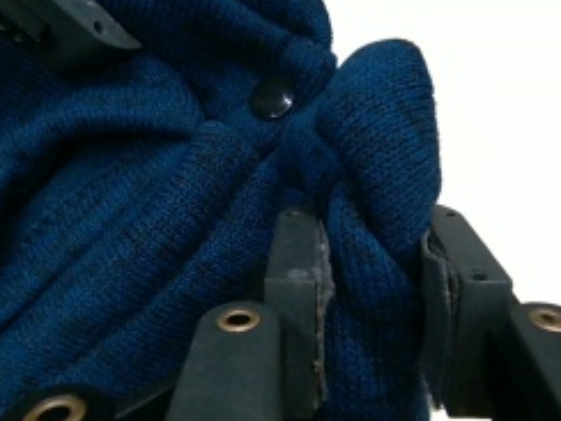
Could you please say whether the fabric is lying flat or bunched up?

Bunched up in folds

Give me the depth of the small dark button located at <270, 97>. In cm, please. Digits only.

12.6

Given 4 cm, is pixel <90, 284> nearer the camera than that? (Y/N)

N.

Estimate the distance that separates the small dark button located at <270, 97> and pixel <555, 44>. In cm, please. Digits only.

21.2

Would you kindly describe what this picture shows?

A dark gripper is pinching a fold of blue knitted fabric that has a small dark button on it, against a white background.

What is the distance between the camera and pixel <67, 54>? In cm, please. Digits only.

12.2

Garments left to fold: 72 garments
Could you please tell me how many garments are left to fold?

72 garments

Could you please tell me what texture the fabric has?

A ribbed knit texture

